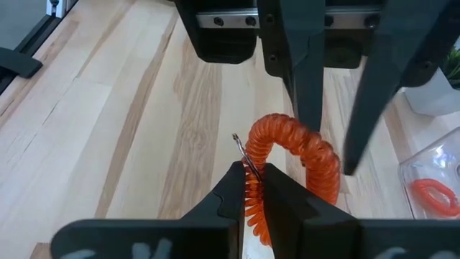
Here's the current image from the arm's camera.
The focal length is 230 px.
the orange-red coil at (278, 129) distance from fingertips = 0.03 m.
